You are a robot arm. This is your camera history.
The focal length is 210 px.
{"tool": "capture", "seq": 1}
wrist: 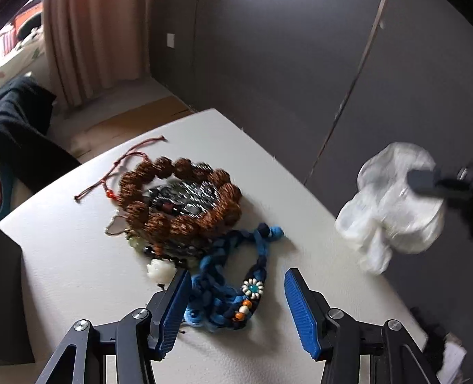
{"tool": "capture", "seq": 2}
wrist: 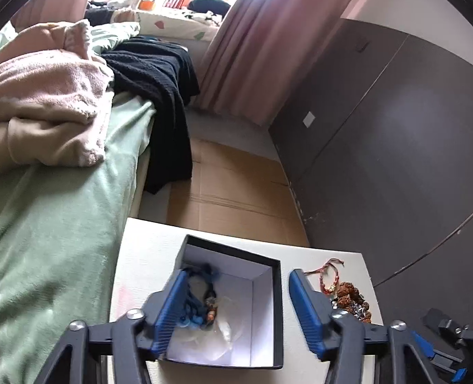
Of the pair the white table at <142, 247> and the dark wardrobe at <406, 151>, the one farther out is the dark wardrobe.
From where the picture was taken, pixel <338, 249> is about 81.8 cm away.
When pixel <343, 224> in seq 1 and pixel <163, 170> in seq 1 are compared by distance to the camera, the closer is pixel <343, 224> in seq 1.
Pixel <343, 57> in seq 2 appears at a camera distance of 97.7 cm.
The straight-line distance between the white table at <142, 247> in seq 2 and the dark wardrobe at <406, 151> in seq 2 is 87.0 cm.
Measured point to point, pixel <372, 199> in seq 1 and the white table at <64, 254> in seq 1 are 23.2 cm apart.
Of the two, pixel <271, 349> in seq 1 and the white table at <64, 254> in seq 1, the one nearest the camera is pixel <271, 349> in seq 1.
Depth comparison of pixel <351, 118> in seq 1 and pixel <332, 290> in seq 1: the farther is pixel <351, 118> in seq 1.
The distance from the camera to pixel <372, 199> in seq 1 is 10.8 cm.
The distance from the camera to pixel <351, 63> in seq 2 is 91.8 cm.
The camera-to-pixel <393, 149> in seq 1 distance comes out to 10.5 cm.
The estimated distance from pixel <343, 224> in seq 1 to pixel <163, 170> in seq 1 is 14.3 cm.
